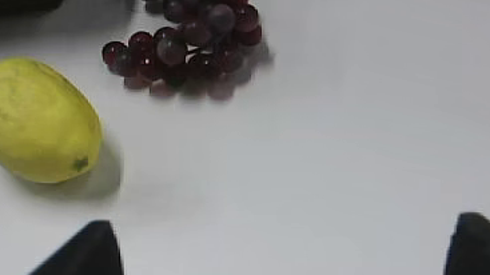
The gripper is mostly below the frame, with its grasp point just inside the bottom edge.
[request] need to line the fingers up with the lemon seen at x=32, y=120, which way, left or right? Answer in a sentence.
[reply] To line up with the lemon seen at x=32, y=120, the gripper must shift left.
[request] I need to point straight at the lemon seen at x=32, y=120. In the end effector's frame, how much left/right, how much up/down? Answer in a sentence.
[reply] The in-plane displacement from the gripper axis to the lemon seen at x=32, y=120 amounts to 14 cm left and 7 cm down.
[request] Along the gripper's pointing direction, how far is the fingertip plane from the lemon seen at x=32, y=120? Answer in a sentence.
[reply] Depth-wise, along the approach, the lemon seen at x=32, y=120 lies in front of the fingers by 24 cm.
